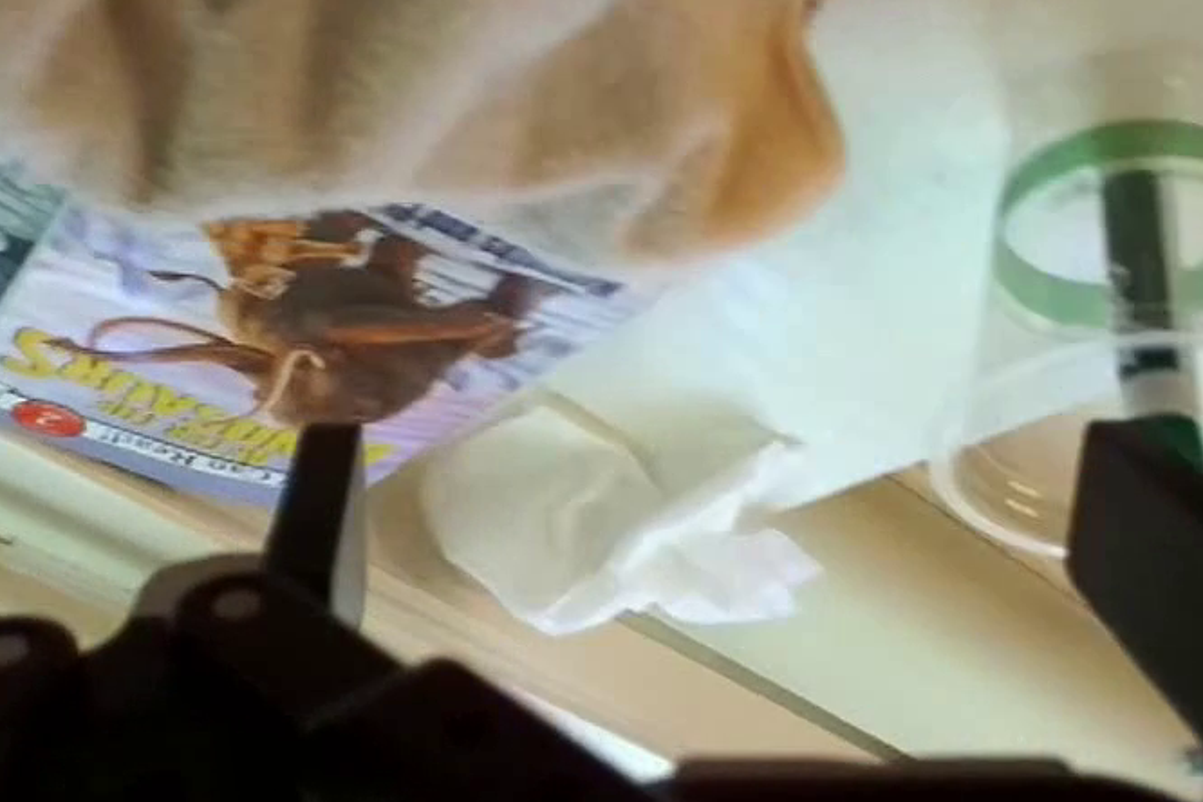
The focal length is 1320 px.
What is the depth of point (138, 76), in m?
0.205
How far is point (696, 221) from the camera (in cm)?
26.2
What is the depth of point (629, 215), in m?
0.257
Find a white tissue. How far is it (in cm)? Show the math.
Location: (562, 526)
Endpoints: (428, 526), (772, 506)
Size in pixels = sqrt((772 - 428)^2 + (526 - 506)^2) = 345 px
True size ≈ 14.3 cm
Depth = focal length * true size / size in pixels = 1320 * 14.3 / 345 = 54.7 cm
